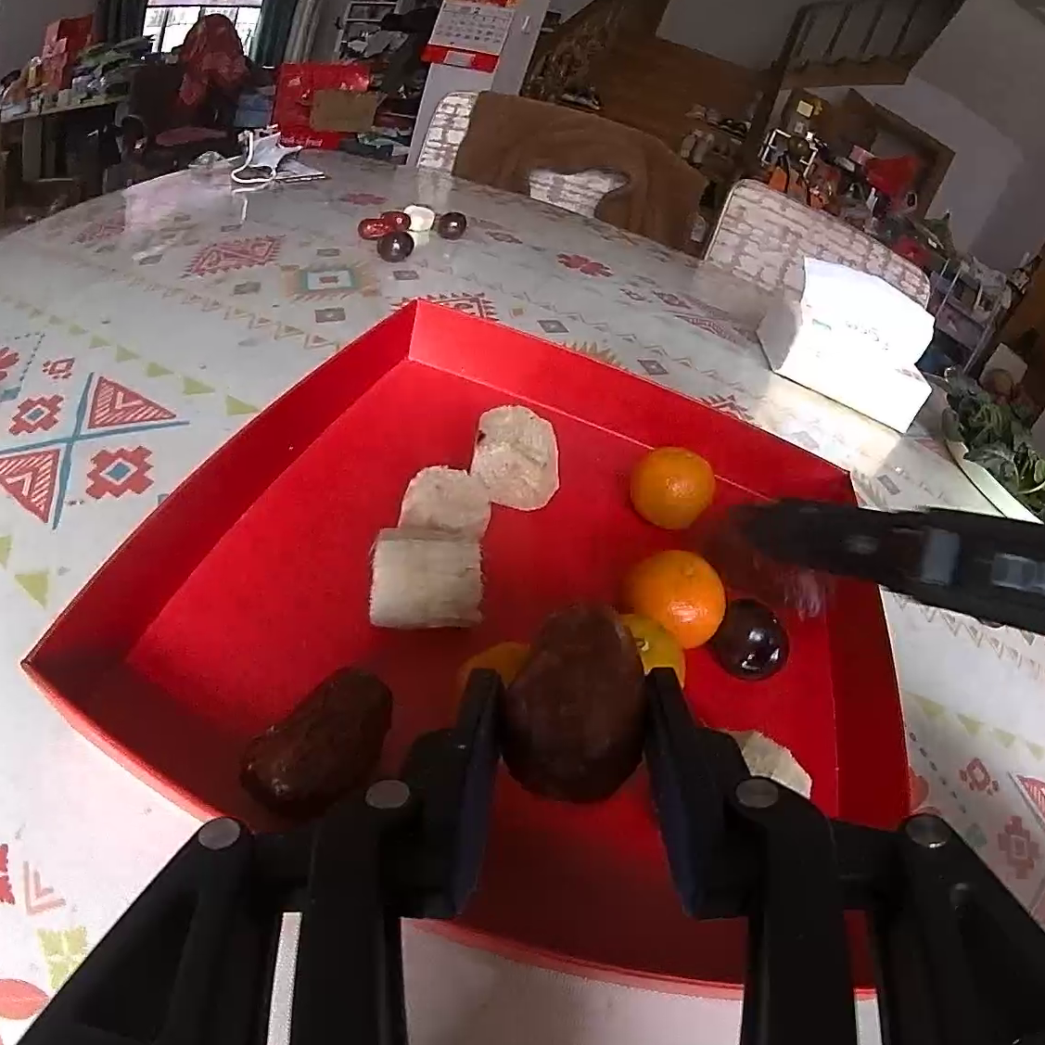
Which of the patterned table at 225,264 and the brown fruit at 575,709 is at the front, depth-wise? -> the brown fruit
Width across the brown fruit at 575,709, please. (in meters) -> ~0.027 m
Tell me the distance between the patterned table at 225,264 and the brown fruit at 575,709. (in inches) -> ~15.3 in
